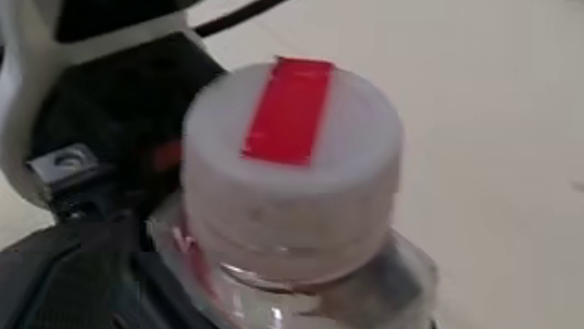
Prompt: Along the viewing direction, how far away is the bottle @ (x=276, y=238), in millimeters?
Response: 127

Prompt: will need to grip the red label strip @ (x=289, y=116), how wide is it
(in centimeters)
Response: 1.2

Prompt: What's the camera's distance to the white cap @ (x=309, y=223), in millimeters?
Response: 125

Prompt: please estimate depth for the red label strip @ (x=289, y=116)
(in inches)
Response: 5.2

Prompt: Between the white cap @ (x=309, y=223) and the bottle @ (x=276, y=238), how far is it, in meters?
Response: 0.007

